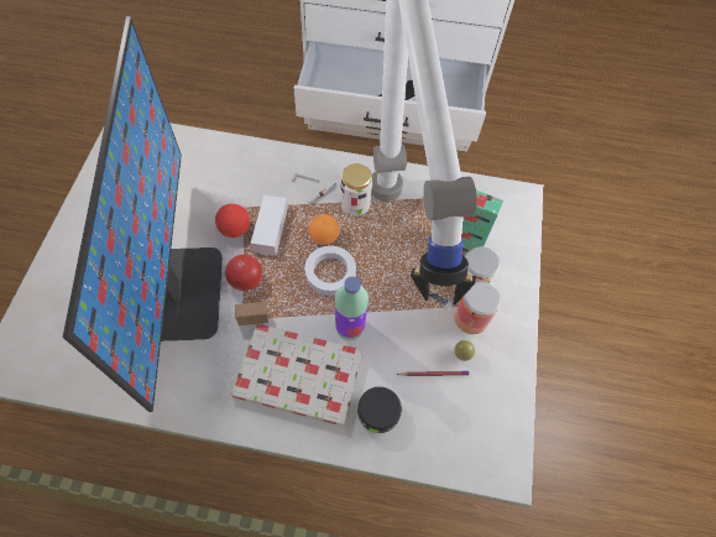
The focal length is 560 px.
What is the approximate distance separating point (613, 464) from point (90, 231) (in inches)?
62.38

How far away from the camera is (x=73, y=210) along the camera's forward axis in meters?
1.318

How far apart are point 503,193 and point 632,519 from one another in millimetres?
1017

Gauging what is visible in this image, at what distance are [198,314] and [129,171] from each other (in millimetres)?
383

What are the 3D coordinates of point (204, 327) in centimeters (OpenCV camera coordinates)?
(-32.2, 12.3, 118.0)

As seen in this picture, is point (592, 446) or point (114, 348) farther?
point (592, 446)

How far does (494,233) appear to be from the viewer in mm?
1329

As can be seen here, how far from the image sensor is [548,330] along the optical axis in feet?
6.163

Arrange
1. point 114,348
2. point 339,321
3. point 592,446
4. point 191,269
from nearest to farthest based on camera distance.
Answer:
point 114,348 < point 339,321 < point 191,269 < point 592,446

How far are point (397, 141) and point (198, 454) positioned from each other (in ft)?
3.544

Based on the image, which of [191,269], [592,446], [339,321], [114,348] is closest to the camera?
[114,348]

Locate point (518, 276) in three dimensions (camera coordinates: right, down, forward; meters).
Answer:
(0.362, 0.018, 1.276)

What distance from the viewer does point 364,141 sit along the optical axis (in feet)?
7.344

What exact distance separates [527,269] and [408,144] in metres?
1.090

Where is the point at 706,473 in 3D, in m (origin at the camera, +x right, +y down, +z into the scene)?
(1.032, 0.606, 1.678)

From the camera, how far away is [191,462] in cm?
164.0

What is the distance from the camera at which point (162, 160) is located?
1104 mm

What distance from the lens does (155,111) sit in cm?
106.6

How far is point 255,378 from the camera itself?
112.0cm

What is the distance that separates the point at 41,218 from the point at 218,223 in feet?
3.714

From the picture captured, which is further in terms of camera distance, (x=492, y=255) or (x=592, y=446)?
(x=592, y=446)

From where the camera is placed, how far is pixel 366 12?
1748mm
